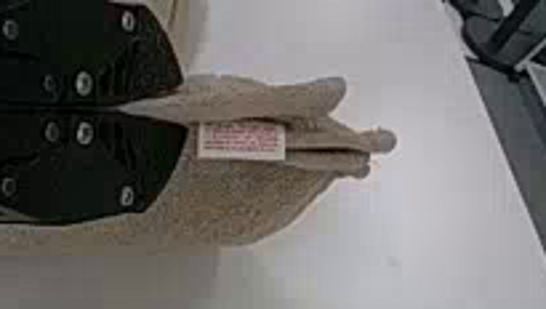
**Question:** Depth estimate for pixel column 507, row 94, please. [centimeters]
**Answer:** 208.9 centimeters

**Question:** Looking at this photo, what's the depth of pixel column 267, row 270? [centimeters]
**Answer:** 31.8 centimeters

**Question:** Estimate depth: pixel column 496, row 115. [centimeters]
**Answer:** 198.1 centimeters

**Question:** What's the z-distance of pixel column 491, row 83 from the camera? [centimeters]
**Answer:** 209.3 centimeters

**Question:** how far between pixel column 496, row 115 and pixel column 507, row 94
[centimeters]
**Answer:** 16.7 centimeters

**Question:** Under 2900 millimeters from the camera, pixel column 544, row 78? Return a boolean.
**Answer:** True

